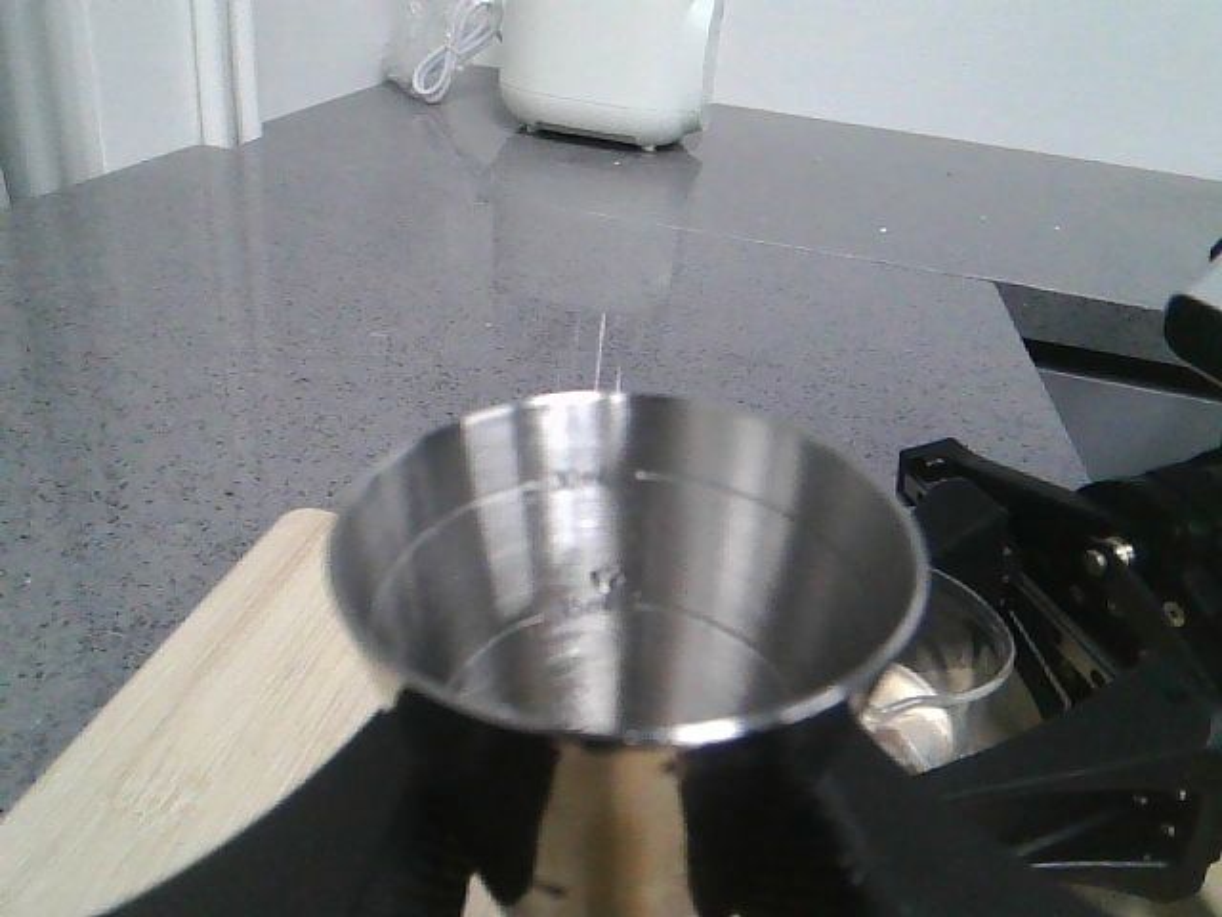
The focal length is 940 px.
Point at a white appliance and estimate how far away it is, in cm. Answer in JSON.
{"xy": [592, 67], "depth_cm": 88.7}
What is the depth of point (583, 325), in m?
0.530
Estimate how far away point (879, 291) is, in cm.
64.6
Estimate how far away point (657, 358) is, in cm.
50.3
